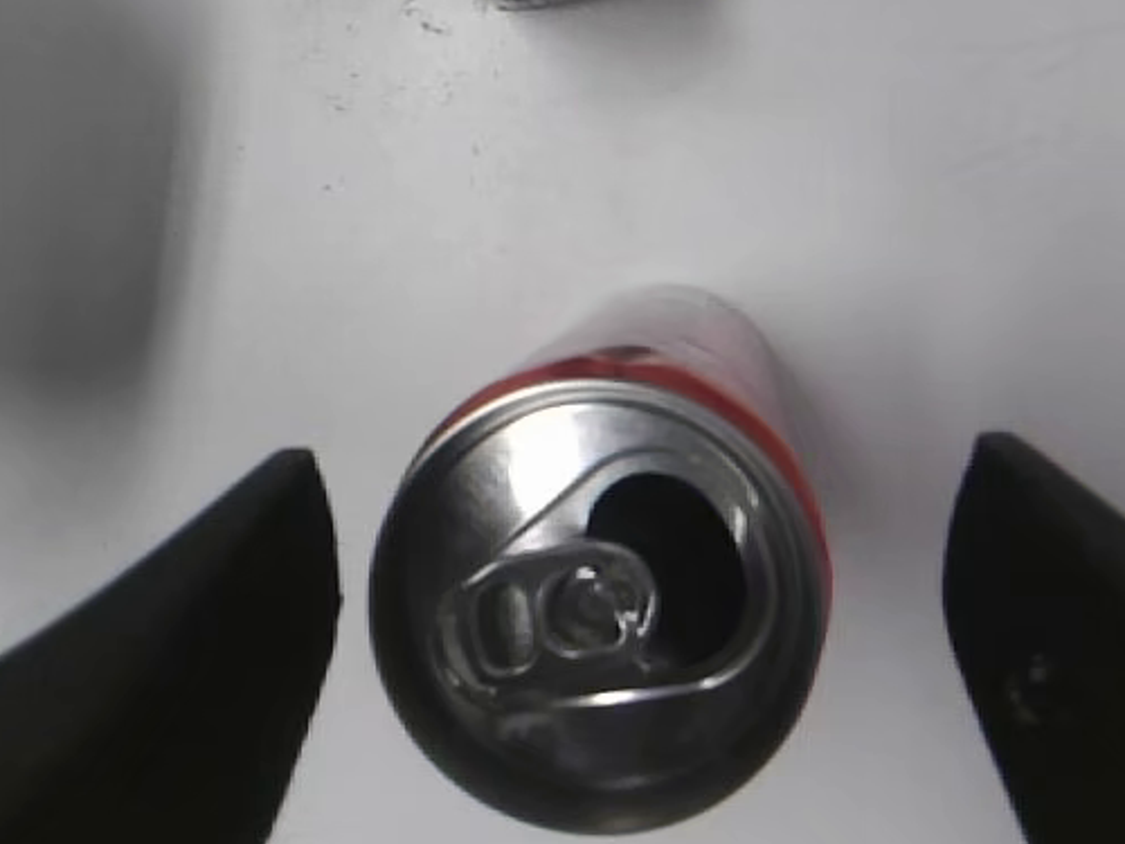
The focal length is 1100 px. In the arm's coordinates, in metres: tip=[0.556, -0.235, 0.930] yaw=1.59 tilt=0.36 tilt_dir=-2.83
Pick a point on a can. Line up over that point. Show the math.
Can: at (601, 568)
Spot straight below the gripper: (648, 524)
Gap right in the picture ≈ -0.005 m
Gap up in the picture ≈ -0.005 m
Picture right, in the arm's axes = (cos(yaw), sin(yaw)) = (cos(1.59), sin(1.59)) = (-0.019, 1.000)
Picture up, in the arm's axes = (-sin(yaw), cos(yaw)) = (-1.000, -0.019)
Move = gap right × picture right + gap up × picture up = -0.005 × (-0.019, 1.000) + (-0.005) × (-1.000, -0.019) = (0.005, -0.005) m
Goal = tip + move = (0.556, -0.235) + (0.005, -0.005) = (0.561, -0.240) m
Length of the move = √(0.005² + (-0.005)²) = 0.007 m
Lined up before moving (within 0.02 m)? 0.007 < 0.02, so yes
